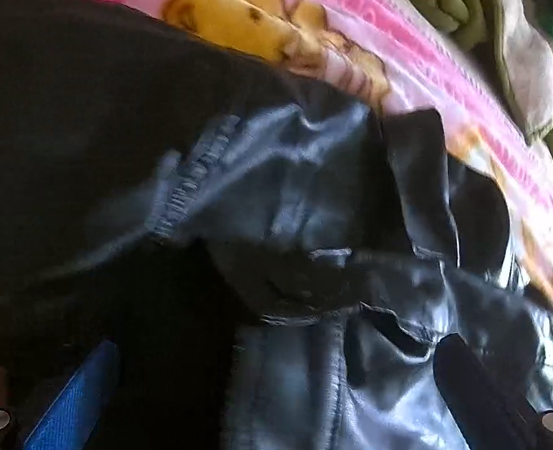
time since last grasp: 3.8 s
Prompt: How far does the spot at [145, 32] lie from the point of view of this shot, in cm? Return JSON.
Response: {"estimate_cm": 16}

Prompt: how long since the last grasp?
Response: It's been 3.8 s since the last grasp.

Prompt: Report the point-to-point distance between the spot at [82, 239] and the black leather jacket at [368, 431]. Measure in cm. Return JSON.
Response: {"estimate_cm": 12}

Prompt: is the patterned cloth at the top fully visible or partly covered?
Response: It's partly covered.

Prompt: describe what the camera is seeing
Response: A close view of a crumpled, shiny black garment with visible seams lying on a colourful pink and yellow patterned cloth, with gripper fingers at the bottom corners.

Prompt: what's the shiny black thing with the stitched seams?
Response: a leather-look garment

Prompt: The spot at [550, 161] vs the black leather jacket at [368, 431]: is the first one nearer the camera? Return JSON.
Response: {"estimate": false}

